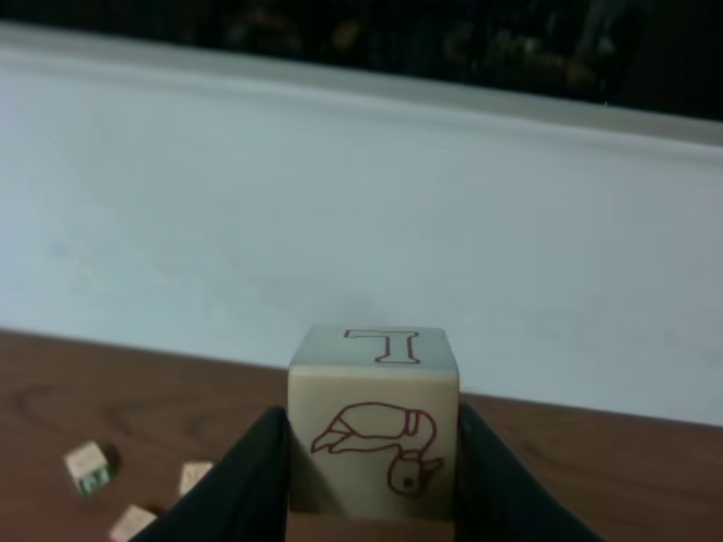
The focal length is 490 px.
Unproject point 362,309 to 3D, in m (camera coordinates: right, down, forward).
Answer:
(0.001, 0.046, 0.582)

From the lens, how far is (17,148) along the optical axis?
19.57 inches

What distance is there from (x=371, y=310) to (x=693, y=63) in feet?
2.35

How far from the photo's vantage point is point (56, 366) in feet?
2.00

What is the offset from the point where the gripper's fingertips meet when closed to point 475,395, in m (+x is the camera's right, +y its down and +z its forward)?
(0.151, 0.131, 0.555)

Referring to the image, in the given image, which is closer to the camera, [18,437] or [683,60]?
[18,437]

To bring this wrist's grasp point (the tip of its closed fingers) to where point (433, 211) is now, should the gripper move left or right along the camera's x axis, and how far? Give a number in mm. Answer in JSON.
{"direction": "right", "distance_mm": 74}

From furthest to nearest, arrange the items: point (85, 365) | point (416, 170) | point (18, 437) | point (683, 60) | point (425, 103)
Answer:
point (683, 60), point (85, 365), point (18, 437), point (416, 170), point (425, 103)

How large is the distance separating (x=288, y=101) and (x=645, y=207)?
368 millimetres

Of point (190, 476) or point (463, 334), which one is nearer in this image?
point (190, 476)

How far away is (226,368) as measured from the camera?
640 mm

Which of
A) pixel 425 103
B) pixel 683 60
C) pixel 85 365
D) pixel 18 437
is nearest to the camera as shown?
pixel 425 103

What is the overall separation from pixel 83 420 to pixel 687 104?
1043 mm

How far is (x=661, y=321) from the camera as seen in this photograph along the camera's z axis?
565 mm

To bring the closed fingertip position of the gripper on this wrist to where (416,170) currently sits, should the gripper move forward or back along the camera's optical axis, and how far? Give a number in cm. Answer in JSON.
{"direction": "forward", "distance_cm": 38.6}

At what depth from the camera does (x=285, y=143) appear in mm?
474

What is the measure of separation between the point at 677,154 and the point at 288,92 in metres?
0.37

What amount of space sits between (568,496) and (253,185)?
0.49 meters

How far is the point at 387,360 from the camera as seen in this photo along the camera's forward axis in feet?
0.30

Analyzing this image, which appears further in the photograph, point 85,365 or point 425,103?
point 85,365

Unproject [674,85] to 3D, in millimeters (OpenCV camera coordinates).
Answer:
(540, -321, 833)

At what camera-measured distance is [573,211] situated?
19.55 inches

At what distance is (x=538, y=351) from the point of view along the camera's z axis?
23.71 inches

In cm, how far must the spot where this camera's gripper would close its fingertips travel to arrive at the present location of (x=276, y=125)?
41.7

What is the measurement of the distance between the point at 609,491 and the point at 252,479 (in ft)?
2.02

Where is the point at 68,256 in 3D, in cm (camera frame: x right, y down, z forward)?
(-34.1, -1.7, 56.6)

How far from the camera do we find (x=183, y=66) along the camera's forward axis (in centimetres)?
45.0
